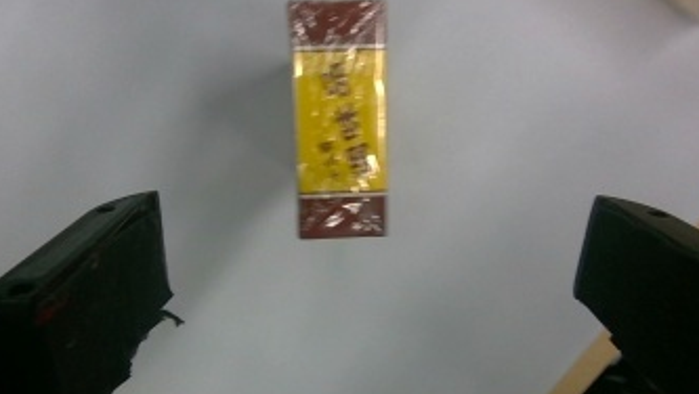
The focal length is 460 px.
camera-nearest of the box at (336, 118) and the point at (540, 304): box at (336, 118)
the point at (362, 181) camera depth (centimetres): 11.5
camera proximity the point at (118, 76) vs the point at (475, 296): point at (118, 76)
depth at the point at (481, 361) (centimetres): 26.0
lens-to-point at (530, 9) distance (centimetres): 23.0
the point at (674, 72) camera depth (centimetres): 24.1
